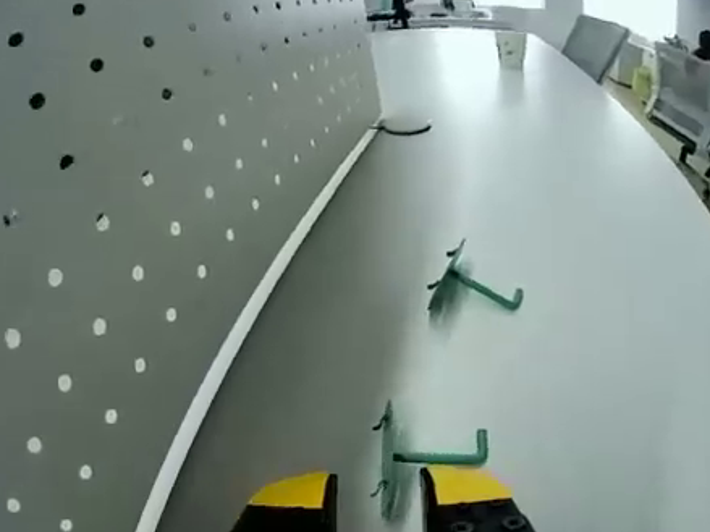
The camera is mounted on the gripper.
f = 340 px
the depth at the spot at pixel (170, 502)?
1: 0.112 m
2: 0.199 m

1

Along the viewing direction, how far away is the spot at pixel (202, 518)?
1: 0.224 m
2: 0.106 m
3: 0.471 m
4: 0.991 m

2

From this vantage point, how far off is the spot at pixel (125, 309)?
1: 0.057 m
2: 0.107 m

2

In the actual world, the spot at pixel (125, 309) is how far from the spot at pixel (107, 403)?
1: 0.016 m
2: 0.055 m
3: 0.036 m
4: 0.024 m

3

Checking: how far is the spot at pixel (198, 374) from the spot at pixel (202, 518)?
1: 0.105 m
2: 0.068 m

2

